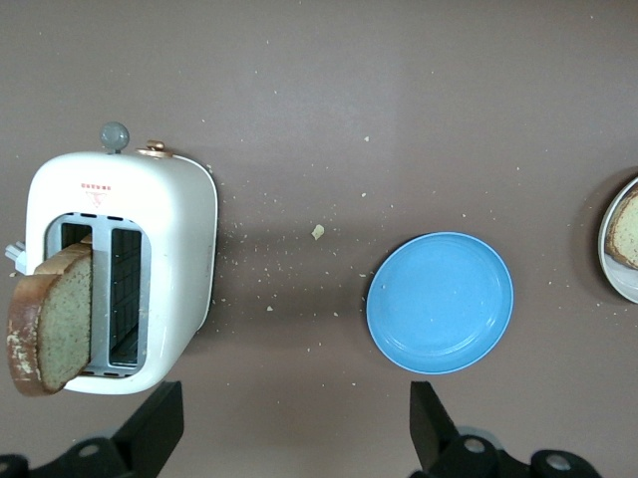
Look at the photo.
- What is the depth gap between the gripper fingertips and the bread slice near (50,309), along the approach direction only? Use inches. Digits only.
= 4.5
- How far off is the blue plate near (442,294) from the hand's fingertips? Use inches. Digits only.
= 15.9
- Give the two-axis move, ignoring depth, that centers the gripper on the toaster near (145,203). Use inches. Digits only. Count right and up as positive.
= -5.5, 3.2
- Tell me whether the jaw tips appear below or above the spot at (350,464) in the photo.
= above
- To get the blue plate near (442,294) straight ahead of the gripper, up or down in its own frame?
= down
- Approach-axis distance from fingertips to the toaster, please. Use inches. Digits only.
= 6.6
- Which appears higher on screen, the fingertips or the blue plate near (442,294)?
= the blue plate near (442,294)
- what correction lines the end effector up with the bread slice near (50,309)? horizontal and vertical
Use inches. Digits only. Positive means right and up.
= -7.4, 0.2
